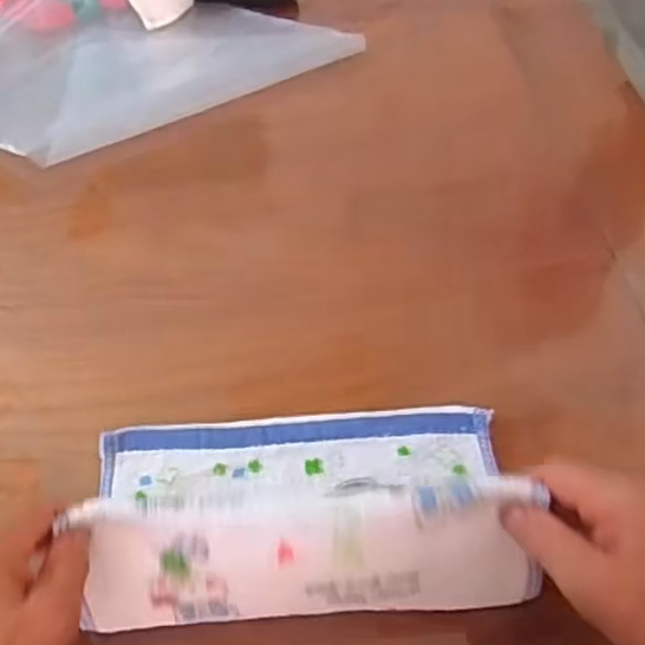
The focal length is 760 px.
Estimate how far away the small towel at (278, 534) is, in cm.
43.9
